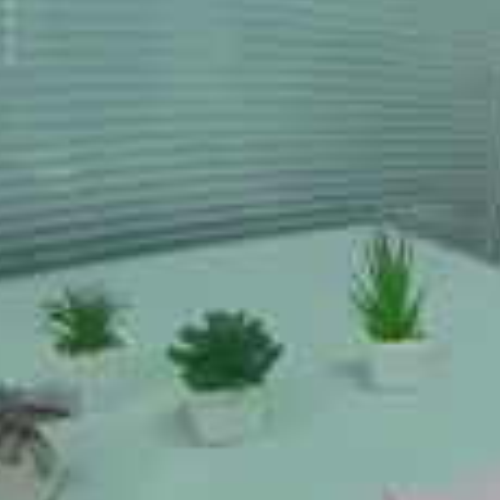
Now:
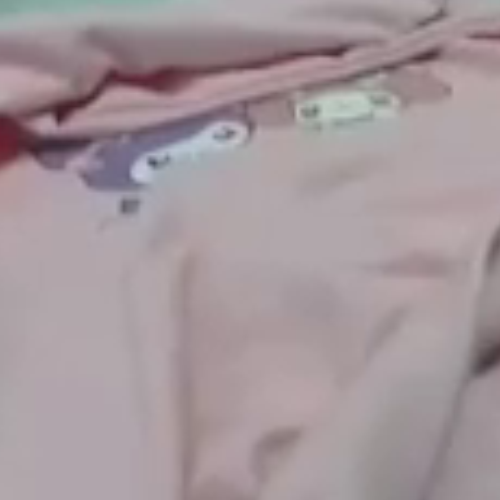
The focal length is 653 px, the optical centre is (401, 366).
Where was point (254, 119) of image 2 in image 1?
out of view
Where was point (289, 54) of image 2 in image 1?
out of view
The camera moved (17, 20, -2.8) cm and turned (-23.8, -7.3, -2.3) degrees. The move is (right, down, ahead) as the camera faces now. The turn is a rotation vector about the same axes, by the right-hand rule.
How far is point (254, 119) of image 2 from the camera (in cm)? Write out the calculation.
Match in image 1: out of view, so can't triangulate
Depth by eye ≈ 28.7 cm
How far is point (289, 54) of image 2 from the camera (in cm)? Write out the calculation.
Match in image 1: out of view, so can't triangulate
Depth by eye ≈ 30.9 cm
